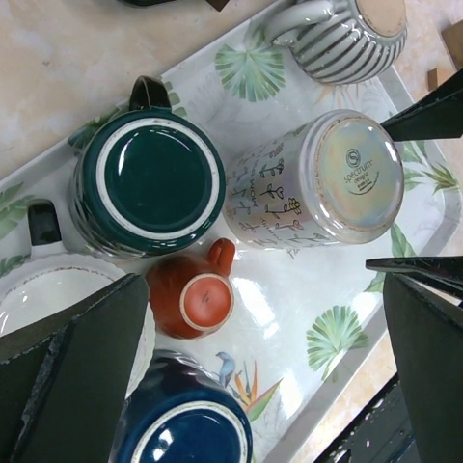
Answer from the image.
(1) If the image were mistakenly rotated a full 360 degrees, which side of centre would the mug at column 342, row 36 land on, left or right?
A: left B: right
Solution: B: right
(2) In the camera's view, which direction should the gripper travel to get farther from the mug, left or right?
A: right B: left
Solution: B: left
